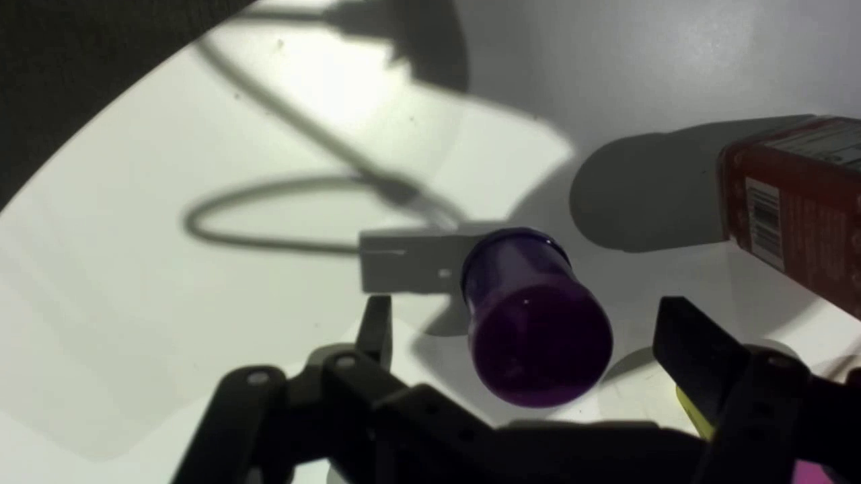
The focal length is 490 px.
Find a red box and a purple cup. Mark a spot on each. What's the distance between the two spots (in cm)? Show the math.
Red box: at (790, 169), depth ≈ 15.0 cm
Purple cup: at (539, 325), depth ≈ 13.9 cm
Difference across the image ≈ 9.1 cm
Depth difference = 15.0 − 13.9 = 1.1 cm
Distance = √(difference across the image² + depth difference²) = √(9.1² + 1.1²) = 9.2 cm
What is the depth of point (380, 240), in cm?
20.3
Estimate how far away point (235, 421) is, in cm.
9.3
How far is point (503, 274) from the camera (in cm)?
15.7
